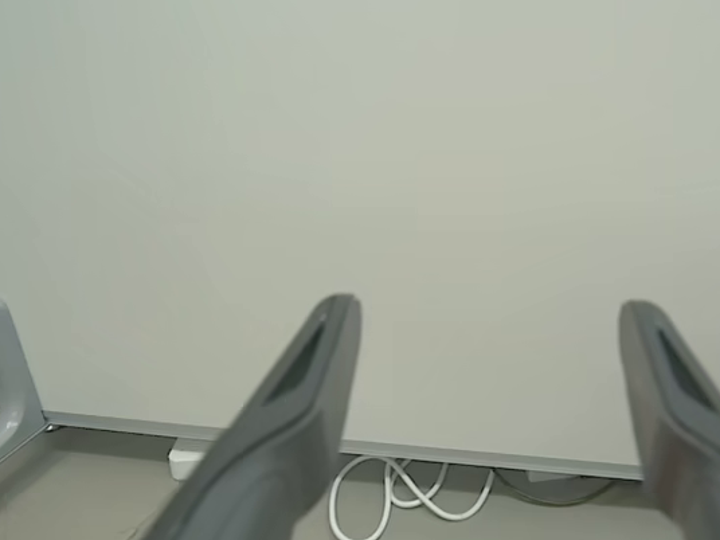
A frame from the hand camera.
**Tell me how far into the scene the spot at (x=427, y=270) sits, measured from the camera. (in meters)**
Maybe 0.704 meters.

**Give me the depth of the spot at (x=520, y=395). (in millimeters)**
Looks like 727 millimeters.

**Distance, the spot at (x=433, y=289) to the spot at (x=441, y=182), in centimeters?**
About 12.0 centimeters.

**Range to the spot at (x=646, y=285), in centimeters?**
About 62.8 centimeters.

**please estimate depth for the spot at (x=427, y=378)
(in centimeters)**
The camera is 75.8 centimeters from the spot at (x=427, y=378).

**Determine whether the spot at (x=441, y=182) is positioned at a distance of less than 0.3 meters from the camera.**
nope

